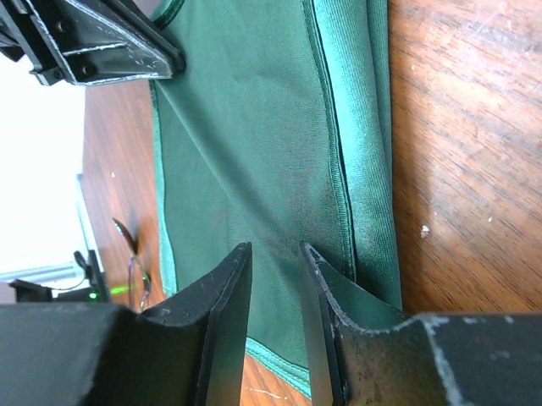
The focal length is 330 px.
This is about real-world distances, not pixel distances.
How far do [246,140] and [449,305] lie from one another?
0.403 feet

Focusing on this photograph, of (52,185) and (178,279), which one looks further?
(52,185)

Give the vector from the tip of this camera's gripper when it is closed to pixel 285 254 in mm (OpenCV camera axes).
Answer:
(5, 4, 13)

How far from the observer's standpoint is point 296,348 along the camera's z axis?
16.3 centimetres

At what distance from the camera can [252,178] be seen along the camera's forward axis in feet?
0.58

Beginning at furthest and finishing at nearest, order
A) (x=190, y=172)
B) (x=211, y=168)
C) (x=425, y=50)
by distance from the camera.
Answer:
1. (x=190, y=172)
2. (x=211, y=168)
3. (x=425, y=50)

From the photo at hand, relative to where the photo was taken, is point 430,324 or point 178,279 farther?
point 178,279

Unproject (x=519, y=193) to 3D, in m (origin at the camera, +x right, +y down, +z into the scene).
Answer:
(0.064, -0.004, 0.087)

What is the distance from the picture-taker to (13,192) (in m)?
0.68

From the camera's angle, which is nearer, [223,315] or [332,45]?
[223,315]

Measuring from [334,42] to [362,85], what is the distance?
0.065ft

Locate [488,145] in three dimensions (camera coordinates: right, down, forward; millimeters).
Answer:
(58, -17, 92)

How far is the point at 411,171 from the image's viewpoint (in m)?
0.11

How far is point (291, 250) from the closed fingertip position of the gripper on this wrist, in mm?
13

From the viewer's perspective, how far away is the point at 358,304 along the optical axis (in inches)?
3.06

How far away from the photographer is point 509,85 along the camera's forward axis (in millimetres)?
86

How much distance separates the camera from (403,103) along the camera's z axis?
11.0cm

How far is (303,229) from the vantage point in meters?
0.15

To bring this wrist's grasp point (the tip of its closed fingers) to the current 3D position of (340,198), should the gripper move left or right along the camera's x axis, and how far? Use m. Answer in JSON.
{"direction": "right", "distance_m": 0.026}

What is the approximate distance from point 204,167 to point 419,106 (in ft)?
0.50

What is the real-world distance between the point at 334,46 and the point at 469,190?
0.218ft

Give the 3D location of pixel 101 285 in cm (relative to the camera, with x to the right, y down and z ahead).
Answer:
(-30.7, 13.4, 57.5)

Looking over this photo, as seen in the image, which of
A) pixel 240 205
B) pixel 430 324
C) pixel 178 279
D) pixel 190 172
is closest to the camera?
pixel 430 324

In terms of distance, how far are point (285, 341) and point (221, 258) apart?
0.07 metres

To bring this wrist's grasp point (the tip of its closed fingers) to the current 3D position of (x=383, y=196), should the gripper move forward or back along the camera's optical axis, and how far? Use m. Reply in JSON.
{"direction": "back", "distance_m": 0.037}

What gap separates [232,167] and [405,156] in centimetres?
10.7

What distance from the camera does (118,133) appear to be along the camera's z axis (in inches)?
16.26
